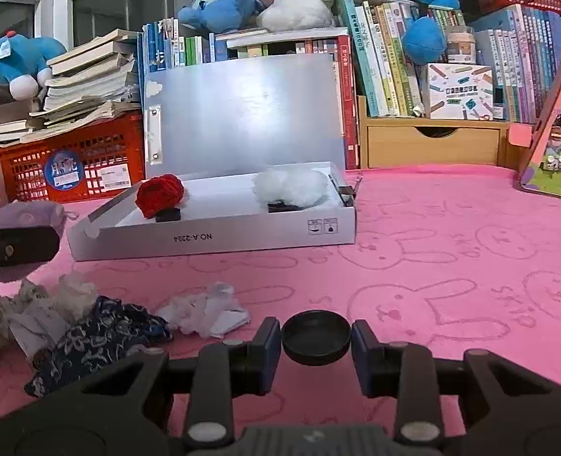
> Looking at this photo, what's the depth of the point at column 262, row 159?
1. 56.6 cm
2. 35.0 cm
1
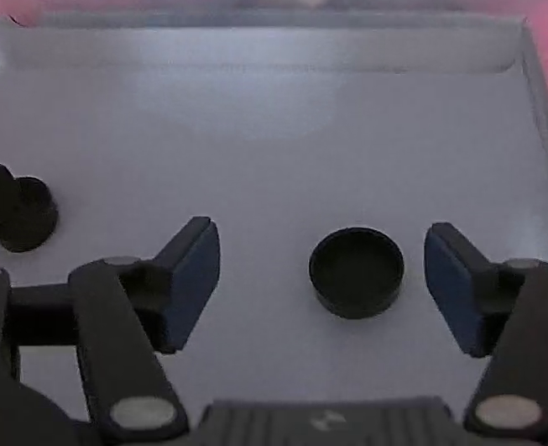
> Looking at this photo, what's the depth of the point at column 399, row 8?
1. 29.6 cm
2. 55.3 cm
1
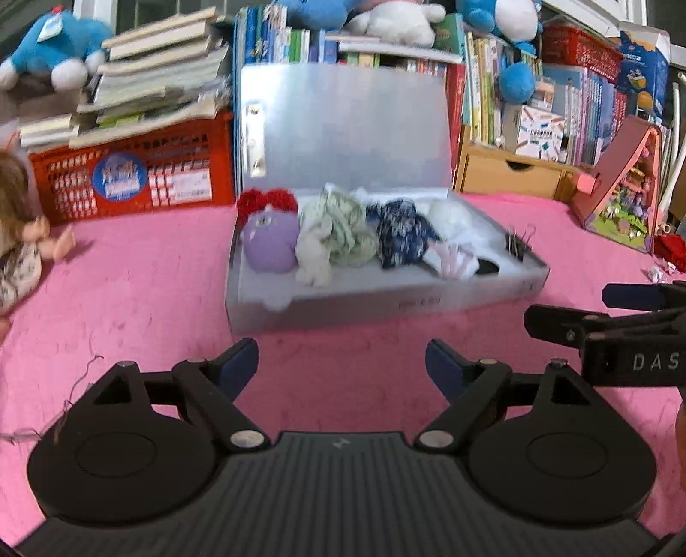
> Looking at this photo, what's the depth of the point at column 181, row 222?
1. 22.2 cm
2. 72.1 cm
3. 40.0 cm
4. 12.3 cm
3
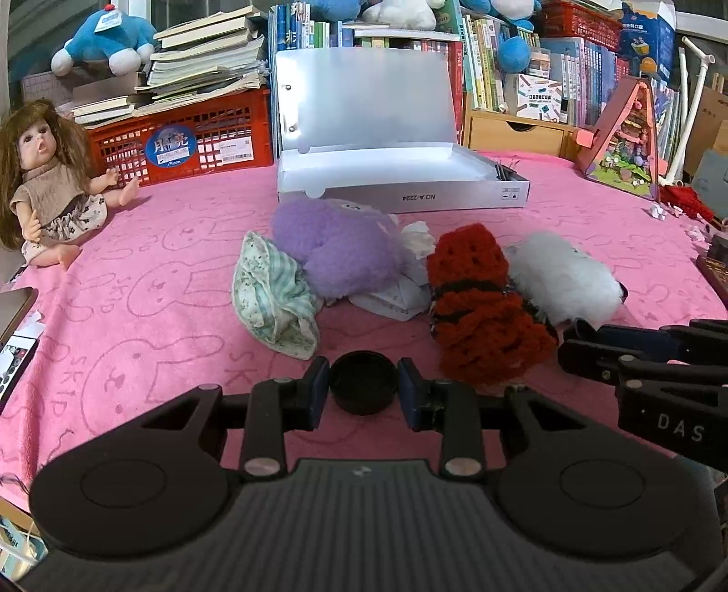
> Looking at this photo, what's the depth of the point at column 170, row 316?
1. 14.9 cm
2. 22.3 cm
2
